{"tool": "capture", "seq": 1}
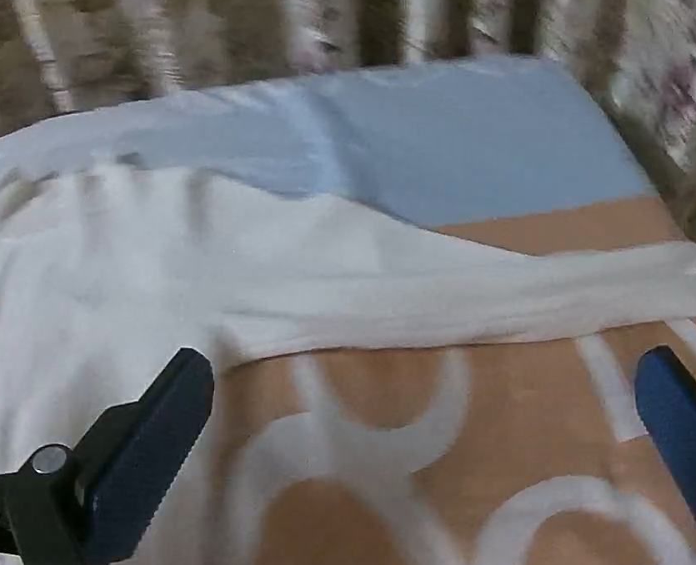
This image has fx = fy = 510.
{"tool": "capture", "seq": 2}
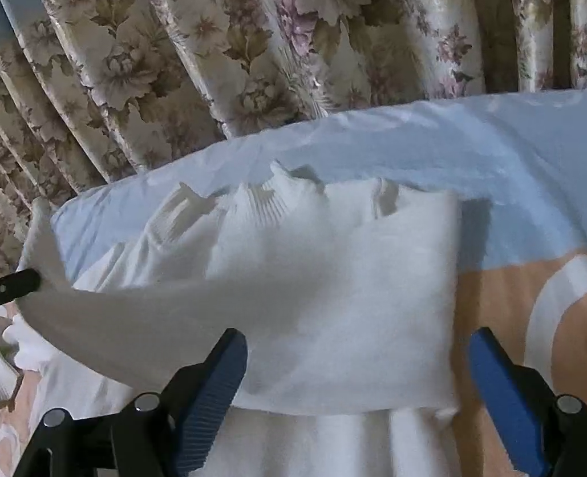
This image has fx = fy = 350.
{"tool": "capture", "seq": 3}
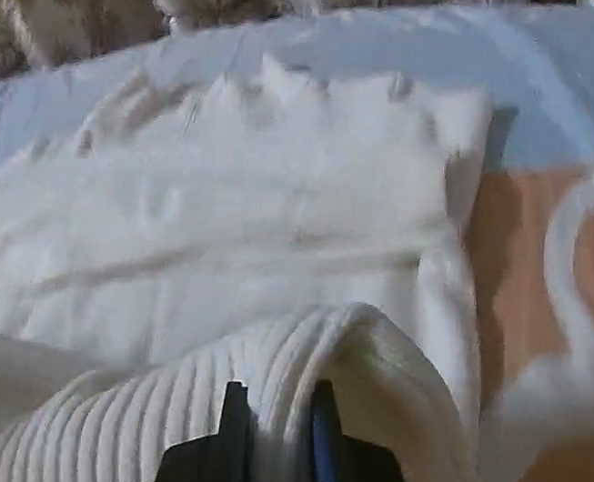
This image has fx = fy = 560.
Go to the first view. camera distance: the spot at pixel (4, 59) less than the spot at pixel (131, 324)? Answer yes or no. No
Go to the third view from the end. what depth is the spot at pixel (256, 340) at 303 mm
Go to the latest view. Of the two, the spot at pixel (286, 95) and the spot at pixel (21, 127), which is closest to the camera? The spot at pixel (286, 95)
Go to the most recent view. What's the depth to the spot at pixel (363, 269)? 276 mm
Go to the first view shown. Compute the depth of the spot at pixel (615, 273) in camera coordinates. 286 mm
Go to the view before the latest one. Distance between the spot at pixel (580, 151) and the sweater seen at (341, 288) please 236 mm
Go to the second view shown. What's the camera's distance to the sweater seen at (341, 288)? 222 mm
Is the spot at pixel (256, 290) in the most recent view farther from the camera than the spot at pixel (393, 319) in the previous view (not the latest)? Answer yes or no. Yes
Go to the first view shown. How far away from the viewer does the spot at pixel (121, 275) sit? 350 mm
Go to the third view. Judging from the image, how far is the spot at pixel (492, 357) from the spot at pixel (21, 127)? 486 mm
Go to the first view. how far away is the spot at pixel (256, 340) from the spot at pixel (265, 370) 19 mm
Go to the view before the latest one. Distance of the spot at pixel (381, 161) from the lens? 309 mm
